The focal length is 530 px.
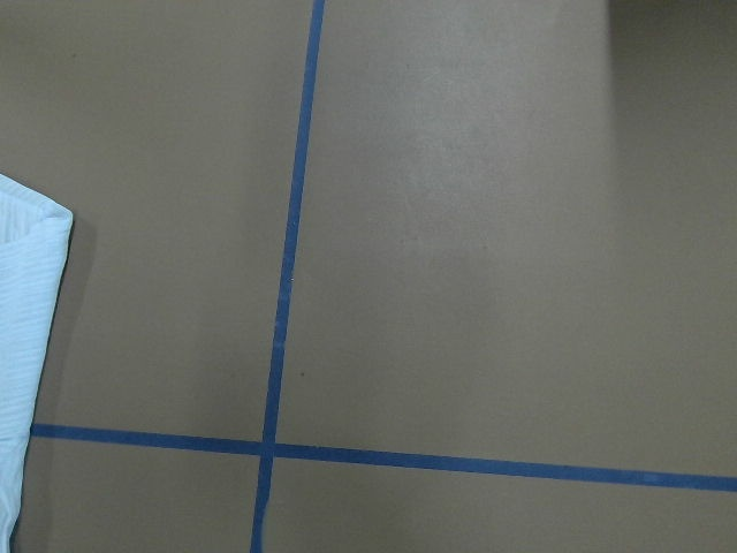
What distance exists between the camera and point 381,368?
408mm

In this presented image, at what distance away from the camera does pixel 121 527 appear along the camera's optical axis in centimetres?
39.4

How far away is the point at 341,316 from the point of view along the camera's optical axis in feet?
1.37

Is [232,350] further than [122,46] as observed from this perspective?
No

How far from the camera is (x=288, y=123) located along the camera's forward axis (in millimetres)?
452

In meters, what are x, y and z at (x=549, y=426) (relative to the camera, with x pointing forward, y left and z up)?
(0.393, -0.133, -0.112)

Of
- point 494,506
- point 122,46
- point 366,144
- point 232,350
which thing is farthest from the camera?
point 122,46

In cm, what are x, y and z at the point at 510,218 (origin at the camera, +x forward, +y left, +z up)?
(42.6, -11.3, 4.5)

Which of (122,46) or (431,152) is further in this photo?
(122,46)

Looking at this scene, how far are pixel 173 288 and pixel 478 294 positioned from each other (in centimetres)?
24.4

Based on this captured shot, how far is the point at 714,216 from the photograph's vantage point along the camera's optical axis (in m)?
0.42

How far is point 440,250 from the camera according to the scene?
424 millimetres

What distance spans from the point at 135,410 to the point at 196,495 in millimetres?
81

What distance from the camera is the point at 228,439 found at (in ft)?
1.32

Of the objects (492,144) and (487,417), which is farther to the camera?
(492,144)

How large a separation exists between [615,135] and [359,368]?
0.28 meters

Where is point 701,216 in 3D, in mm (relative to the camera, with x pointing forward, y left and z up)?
(418, -261, 46)

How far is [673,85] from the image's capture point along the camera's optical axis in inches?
17.37

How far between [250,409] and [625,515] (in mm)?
284

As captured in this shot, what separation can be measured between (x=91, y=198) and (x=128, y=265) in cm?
6.9

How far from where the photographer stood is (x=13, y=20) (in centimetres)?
48.6

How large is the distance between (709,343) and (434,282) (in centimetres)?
21.0

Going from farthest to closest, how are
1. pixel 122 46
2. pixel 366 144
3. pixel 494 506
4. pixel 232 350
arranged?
pixel 122 46 → pixel 366 144 → pixel 232 350 → pixel 494 506
